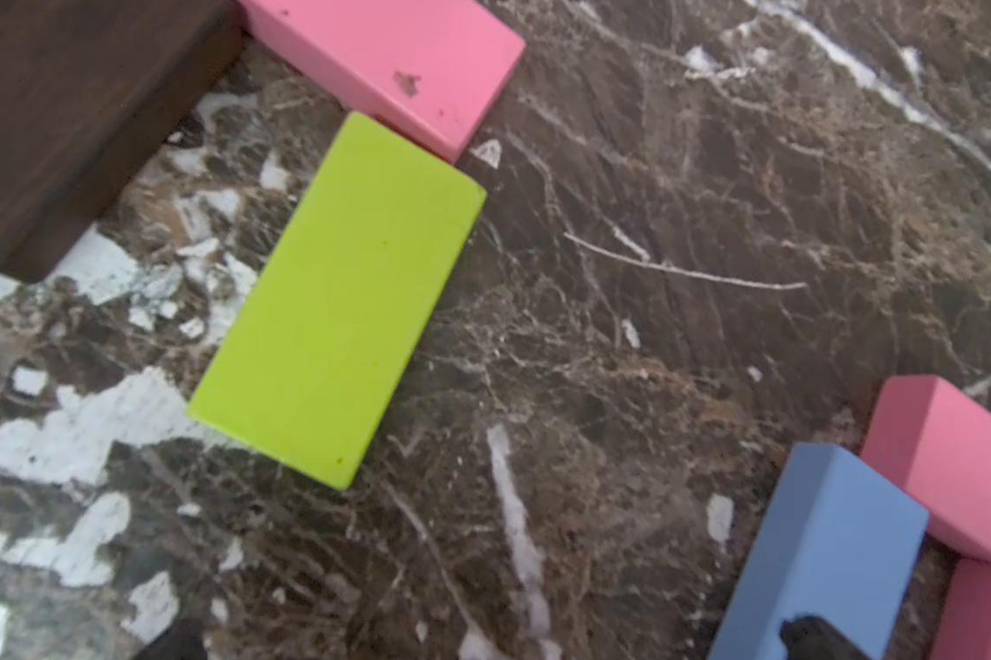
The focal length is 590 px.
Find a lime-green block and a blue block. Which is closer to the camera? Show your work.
Lime-green block: pixel (317, 347), depth ≈ 10.5 cm
Blue block: pixel (835, 551), depth ≈ 12.7 cm
Depths: 10.5 < 12.7
Closer to the camera: lime-green block
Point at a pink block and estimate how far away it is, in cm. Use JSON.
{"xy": [357, 13], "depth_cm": 11.4}
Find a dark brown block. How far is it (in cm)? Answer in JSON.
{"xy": [49, 92], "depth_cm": 9.8}
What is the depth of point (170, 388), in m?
0.11
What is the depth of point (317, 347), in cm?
10.5
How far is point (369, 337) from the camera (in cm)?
10.8
